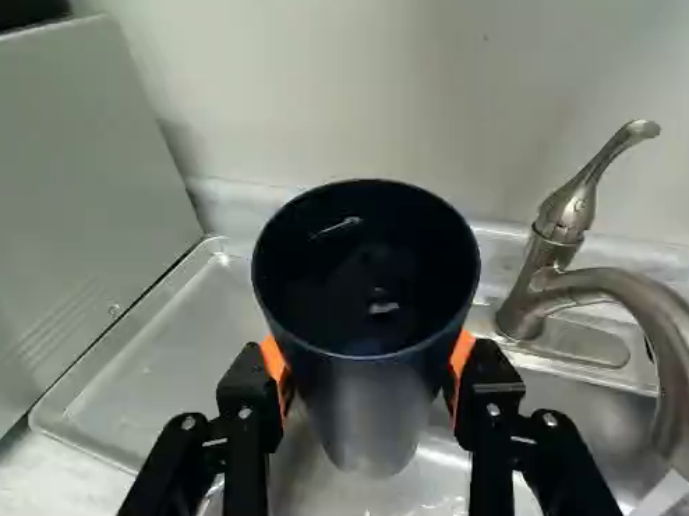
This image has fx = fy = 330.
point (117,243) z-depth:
41 cm
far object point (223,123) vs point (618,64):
point (223,123)
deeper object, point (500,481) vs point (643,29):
point (643,29)
